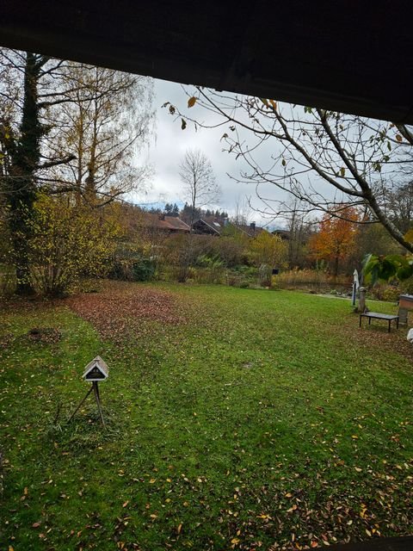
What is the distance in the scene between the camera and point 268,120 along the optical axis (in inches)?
81.0

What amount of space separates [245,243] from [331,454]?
19.1 metres

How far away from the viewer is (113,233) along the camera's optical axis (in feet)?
31.6

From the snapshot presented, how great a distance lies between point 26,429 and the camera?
10.1 ft

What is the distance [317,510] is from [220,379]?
7.61ft

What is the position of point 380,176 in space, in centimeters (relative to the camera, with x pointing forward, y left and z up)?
(216, -129, 73)

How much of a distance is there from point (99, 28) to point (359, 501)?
3386 millimetres

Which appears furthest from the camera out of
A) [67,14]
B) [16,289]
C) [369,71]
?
[16,289]

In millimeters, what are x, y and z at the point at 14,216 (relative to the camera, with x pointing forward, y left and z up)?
(8141, 5356, 1642)

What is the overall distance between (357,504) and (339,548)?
2.36 metres

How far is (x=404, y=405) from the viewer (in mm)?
4117

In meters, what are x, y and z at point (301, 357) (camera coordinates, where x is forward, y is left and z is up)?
(5.66, -1.84, -1.59)

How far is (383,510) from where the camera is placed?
236 centimetres

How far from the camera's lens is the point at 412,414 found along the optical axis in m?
3.86

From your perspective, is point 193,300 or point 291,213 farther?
point 193,300

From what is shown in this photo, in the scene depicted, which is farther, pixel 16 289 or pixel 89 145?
pixel 89 145

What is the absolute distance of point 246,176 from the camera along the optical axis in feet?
7.43

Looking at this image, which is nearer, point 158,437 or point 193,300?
point 158,437

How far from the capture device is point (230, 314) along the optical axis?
29.3 feet

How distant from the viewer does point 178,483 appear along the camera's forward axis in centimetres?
252

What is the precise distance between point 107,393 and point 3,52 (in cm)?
574

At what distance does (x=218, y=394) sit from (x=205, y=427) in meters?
0.77

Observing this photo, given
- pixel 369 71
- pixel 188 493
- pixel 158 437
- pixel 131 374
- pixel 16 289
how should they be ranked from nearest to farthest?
pixel 369 71 → pixel 188 493 → pixel 158 437 → pixel 131 374 → pixel 16 289
